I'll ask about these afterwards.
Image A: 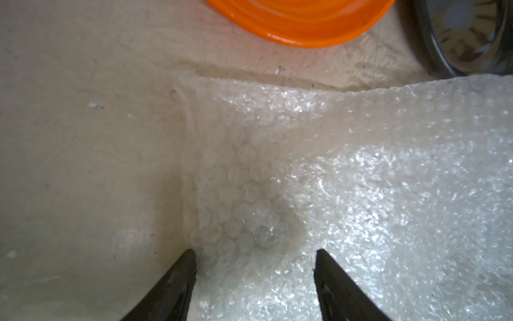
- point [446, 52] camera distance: 121 mm
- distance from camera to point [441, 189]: 142 mm
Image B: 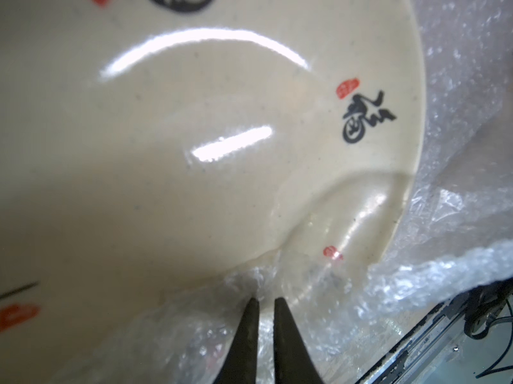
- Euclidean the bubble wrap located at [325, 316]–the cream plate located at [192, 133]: 105 mm
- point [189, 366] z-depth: 91 mm
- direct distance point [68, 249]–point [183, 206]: 33 mm
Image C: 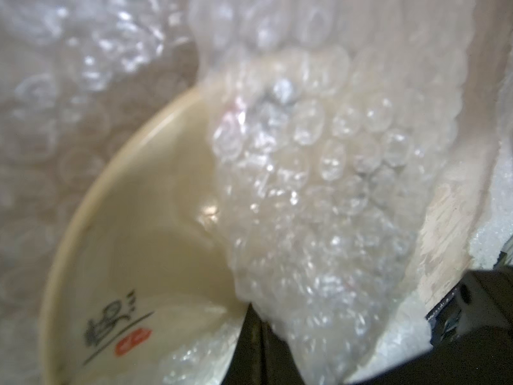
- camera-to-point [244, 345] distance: 69 mm
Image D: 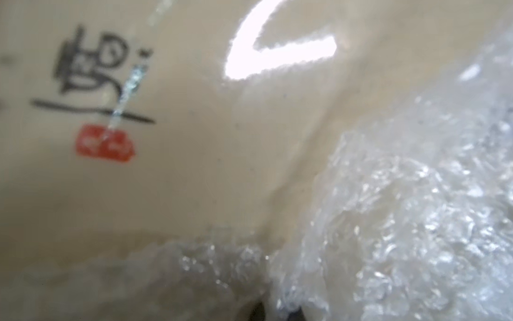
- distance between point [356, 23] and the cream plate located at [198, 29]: 36 mm
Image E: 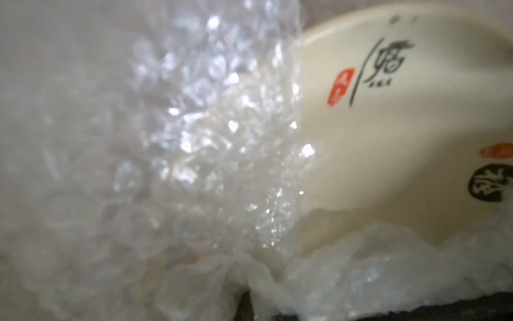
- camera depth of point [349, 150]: 86 mm
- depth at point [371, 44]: 66 mm
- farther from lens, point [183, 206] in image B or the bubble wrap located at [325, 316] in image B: the bubble wrap located at [325, 316] in image B
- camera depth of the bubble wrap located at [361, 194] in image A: 123 mm
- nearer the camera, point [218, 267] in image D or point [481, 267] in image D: point [218, 267] in image D
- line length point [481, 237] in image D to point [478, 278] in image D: 16 mm
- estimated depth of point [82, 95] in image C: 48 mm
